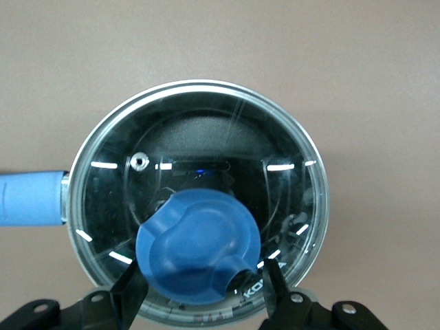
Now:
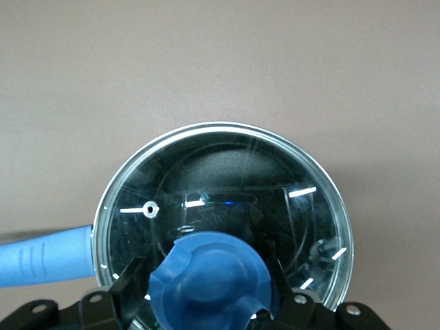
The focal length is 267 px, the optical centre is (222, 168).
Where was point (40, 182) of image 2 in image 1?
out of view
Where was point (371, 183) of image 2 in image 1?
[342, 162]
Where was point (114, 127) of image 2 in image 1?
[89, 72]
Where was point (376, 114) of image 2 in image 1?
[357, 97]
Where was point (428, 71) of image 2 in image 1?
[409, 62]
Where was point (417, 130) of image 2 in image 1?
[390, 118]
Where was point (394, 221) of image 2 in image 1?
[357, 200]
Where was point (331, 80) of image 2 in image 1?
[321, 56]
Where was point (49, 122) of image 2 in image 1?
[9, 53]
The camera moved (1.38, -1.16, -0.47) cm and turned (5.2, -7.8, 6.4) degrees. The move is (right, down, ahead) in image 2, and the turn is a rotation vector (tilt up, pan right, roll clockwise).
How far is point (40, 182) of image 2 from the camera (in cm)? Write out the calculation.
In image 1: out of view, so can't triangulate
Depth ≈ 27.1 cm
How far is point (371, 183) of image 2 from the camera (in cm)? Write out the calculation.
In image 1: (342, 162)
Lens distortion: small
Without the rotation = (342, 162) rotated by (-5.2, 7.8, -6.4) degrees = (389, 170)
Shift in x = 389 - 371 = 18 px
Pixels from centre = 389 - 222 = 167 px
Depth = (focal length · move right - pixels from centre · move ahead) / shift = (267 · 1.38 - 167 · (-0.47)) / 18 = (368.46 - (-78.49)) / 18 = 446.95 / 18 = 24.8 cm
